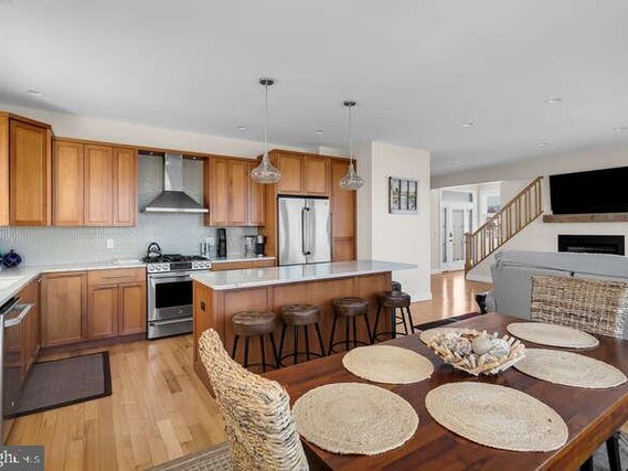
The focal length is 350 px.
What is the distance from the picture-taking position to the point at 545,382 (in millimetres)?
1255

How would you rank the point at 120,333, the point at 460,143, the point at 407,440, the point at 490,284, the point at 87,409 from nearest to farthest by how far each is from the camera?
the point at 407,440
the point at 87,409
the point at 120,333
the point at 460,143
the point at 490,284

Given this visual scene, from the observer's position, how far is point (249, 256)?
513 centimetres

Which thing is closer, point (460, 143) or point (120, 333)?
point (120, 333)

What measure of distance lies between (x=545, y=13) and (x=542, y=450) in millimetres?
2526

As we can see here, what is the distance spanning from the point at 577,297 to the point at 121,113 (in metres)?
4.66

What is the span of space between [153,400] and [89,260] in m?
2.47

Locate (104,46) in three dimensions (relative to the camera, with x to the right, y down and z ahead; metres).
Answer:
(-1.53, -1.38, 2.62)

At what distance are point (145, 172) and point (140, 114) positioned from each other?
2.74 ft

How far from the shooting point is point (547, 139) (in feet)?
17.9

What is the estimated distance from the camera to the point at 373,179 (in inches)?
212

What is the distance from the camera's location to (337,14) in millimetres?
2226

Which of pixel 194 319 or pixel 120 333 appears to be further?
pixel 120 333

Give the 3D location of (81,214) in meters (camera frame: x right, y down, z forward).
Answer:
(-2.64, -0.24, 4.08)

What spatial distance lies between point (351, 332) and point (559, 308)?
6.18 feet

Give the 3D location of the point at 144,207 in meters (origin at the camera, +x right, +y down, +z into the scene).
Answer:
(-2.21, -0.36, 4.64)

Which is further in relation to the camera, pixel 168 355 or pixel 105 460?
pixel 168 355

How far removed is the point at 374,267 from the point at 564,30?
237 centimetres

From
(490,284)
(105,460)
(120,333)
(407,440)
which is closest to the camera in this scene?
(407,440)

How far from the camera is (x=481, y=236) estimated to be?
8.85 metres

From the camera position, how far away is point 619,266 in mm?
2860

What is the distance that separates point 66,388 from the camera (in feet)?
9.63

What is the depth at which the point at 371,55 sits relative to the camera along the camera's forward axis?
2.75 m
